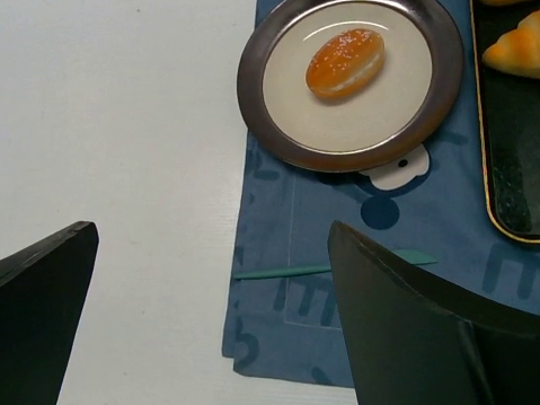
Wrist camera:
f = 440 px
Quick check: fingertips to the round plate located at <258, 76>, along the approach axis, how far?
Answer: Still 31.8 cm.
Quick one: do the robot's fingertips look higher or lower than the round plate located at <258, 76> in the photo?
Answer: In the photo, the robot's fingertips appear lower than the round plate located at <258, 76>.
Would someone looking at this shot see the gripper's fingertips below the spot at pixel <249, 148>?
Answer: Yes.
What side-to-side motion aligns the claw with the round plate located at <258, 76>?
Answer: About 3.5 cm to the right, I think.
